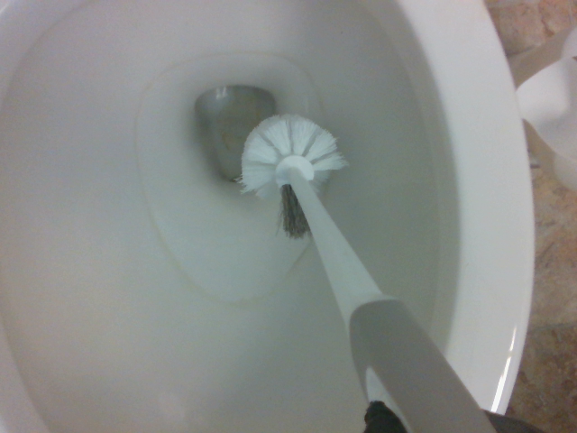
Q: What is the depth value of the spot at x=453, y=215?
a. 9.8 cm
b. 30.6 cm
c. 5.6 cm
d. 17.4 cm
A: b.
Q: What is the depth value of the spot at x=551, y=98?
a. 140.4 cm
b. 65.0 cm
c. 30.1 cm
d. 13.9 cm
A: b.
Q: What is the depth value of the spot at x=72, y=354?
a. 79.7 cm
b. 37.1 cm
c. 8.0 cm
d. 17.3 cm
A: b.
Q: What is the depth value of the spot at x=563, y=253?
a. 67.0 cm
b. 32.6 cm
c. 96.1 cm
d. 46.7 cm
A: a.
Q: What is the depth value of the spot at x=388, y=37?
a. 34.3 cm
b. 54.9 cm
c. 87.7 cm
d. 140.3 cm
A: a.
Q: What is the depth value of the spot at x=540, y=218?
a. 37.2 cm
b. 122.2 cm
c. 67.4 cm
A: c.
